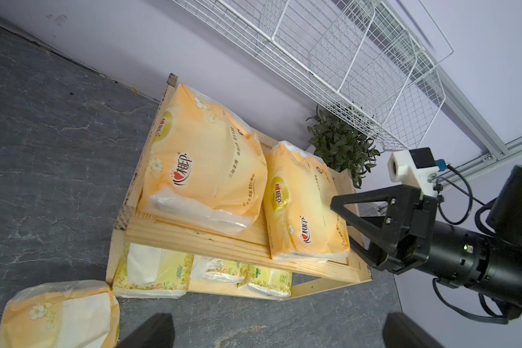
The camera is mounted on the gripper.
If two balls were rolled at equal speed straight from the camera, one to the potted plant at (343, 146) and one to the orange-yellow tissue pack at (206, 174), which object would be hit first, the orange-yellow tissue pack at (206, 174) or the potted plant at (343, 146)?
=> The orange-yellow tissue pack.
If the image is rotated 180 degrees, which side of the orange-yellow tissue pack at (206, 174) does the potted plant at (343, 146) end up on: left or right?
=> Left.
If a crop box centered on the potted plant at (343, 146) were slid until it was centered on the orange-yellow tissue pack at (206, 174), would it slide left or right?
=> Left.
